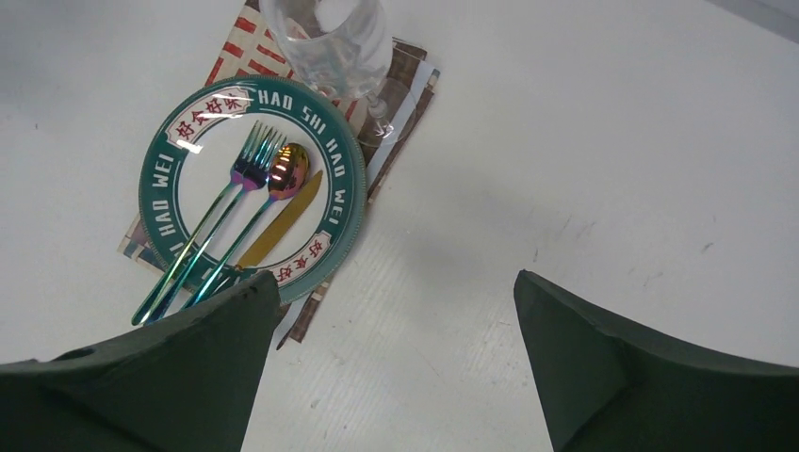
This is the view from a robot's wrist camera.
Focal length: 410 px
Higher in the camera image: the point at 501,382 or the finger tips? the finger tips
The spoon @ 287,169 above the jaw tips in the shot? yes
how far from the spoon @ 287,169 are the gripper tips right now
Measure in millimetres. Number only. 243
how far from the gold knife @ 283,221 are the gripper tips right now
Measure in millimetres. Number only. 247
